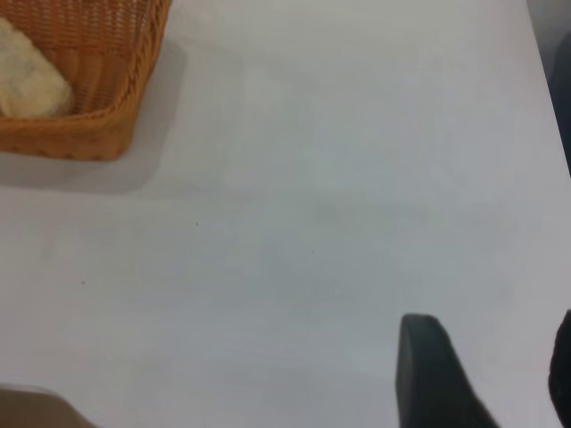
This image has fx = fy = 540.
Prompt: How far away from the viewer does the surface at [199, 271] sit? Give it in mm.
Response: 455mm

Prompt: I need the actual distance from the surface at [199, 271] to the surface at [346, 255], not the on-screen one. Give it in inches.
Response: 5.1in

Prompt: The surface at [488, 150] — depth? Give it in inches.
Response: 21.9in

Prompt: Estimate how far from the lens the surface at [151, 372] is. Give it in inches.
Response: 16.2in

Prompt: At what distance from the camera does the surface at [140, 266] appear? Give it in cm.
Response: 45.3cm

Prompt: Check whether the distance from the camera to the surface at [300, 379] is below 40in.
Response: yes

